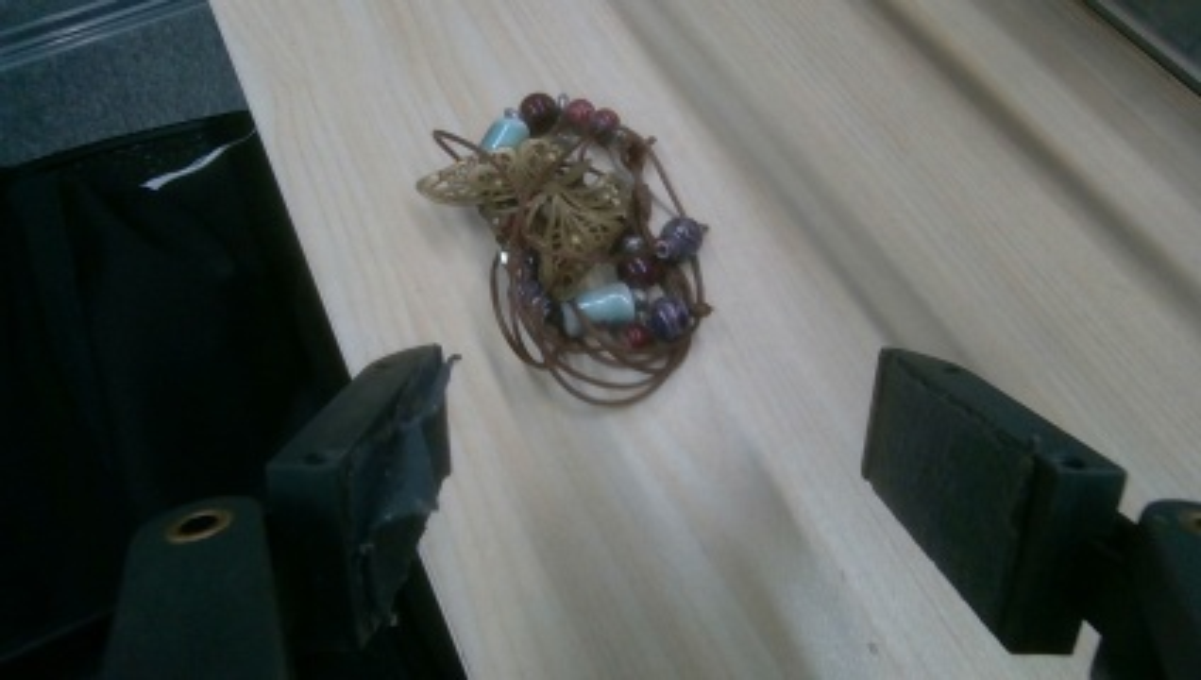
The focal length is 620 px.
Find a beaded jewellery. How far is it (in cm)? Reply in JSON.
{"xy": [599, 287], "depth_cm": 13.6}
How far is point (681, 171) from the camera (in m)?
0.160
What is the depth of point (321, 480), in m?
0.061
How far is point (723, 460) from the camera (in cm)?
13.0
